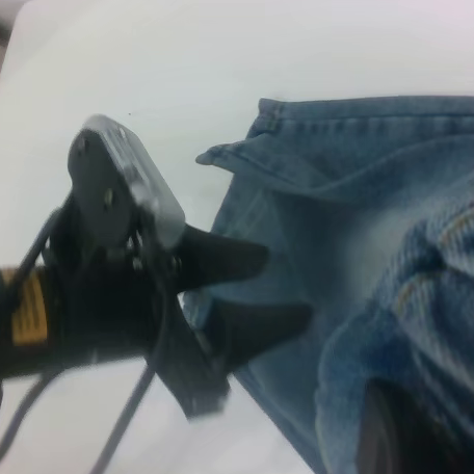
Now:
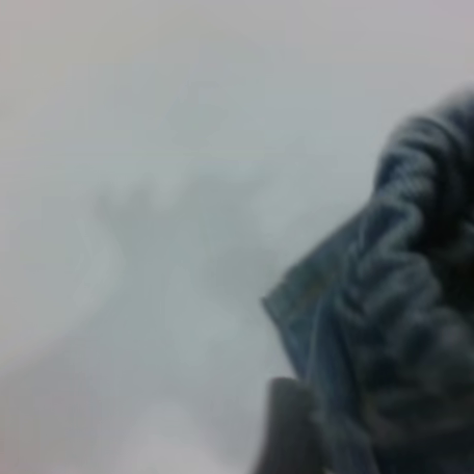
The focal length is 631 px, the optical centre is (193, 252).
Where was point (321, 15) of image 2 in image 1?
[170, 146]
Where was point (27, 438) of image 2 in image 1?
[93, 453]
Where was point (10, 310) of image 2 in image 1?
[65, 385]
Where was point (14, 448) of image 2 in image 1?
[88, 462]
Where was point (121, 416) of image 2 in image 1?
[133, 419]
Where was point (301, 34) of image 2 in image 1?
[164, 161]
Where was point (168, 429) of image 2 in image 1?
[155, 415]
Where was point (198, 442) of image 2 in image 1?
[170, 414]
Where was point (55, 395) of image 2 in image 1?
[100, 423]
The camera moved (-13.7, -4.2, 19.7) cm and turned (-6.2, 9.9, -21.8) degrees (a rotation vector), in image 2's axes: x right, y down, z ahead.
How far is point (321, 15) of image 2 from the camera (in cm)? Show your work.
In image 1: (170, 146)
Lens distortion: small
With the camera's turn undone = (170, 146) rotated by (6.2, -9.9, 21.8) degrees = (116, 51)
Shift in x = 116 - 321 = -205 px
Pixels from centre = 116 - 193 = -77 px
Depth = (focal length * move right - pixels from centre * move ahead) / shift = (631 * (-13.7) - (-77) * 19.7) / (-205) = (-8644.7 - (-1516.9)) / (-205) = -7127.8 / (-205) = 34.8 cm
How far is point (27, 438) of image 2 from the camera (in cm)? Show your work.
In image 1: (93, 453)
Lens distortion: small
With the camera's turn undone = (93, 453) rotated by (6.2, -9.9, 21.8) degrees = (-75, 317)
Shift in y = 317 - 438 = -121 px
Pixels from centre = 317 - 252 = 65 px
Depth = (focal length * move down - pixels from centre * move ahead) / shift = (631 * (-4.2) - 65 * 19.7) / (-121) = (-2650.2 - 1280.5) / (-121) = -3930.7 / (-121) = 32.5 cm
